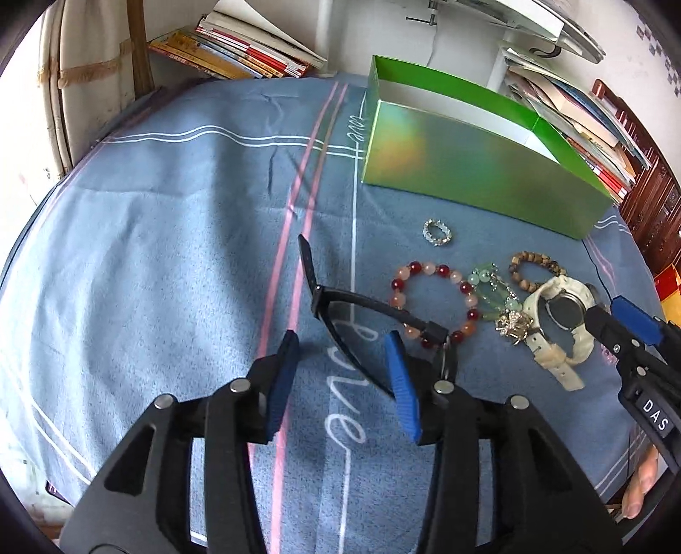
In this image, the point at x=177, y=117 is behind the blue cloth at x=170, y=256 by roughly 113 mm.
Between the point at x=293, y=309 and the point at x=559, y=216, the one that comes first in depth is the point at x=293, y=309.
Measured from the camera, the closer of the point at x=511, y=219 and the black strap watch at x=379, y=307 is the black strap watch at x=379, y=307.
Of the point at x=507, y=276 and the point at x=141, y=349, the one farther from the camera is the point at x=507, y=276.
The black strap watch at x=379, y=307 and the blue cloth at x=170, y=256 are 137 mm apart.
